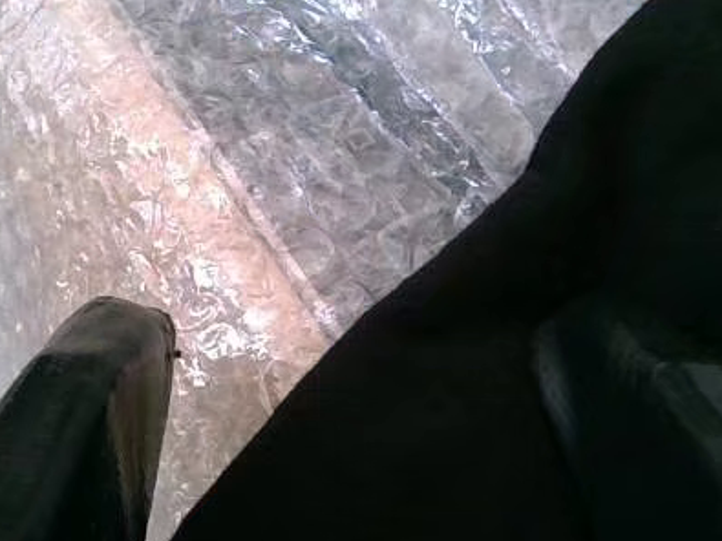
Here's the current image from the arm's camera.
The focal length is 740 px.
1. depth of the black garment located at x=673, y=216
Looks like 103mm.
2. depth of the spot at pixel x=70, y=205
Looks like 139mm.
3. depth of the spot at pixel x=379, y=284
Looks like 114mm.
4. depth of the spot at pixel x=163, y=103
Looks like 120mm.
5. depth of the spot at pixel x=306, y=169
Looks like 117mm.
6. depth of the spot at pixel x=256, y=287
Looks like 110mm.
